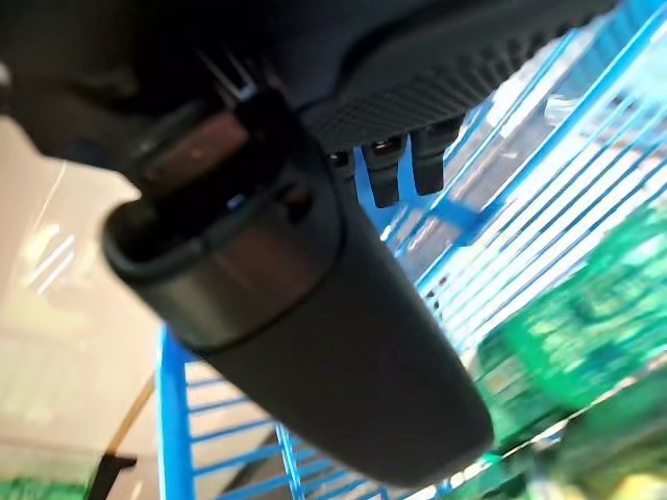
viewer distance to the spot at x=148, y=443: 815 millimeters
